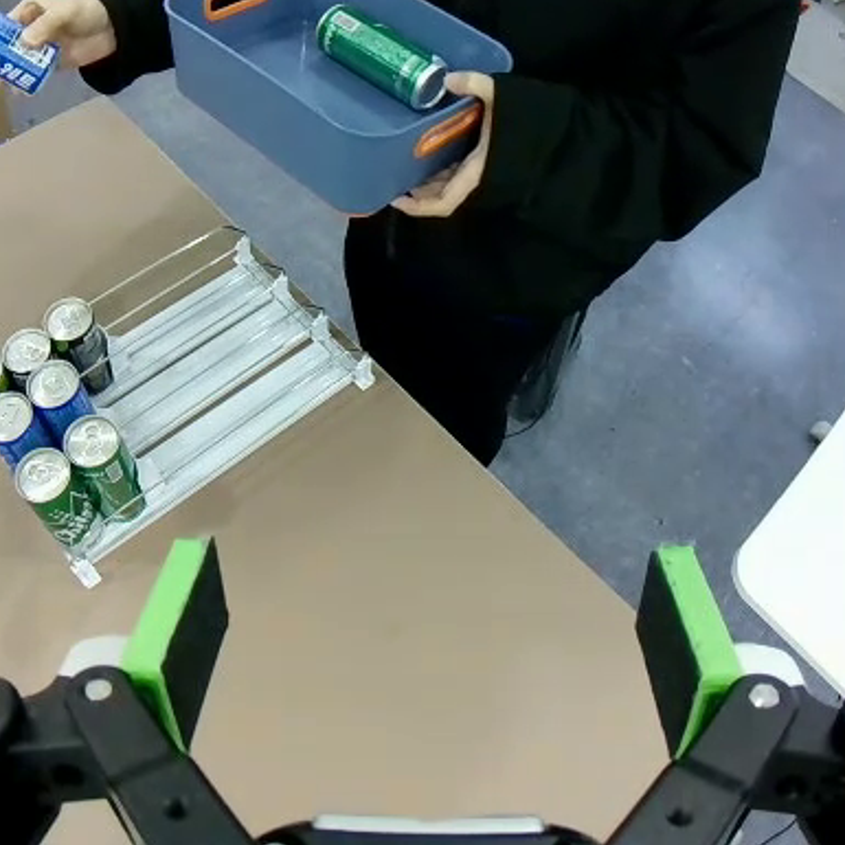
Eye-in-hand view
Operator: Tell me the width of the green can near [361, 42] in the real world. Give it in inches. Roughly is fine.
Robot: 2
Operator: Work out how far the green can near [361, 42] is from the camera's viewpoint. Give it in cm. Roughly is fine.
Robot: 69
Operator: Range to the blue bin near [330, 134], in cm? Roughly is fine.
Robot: 57
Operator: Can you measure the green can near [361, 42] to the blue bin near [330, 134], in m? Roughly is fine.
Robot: 0.17
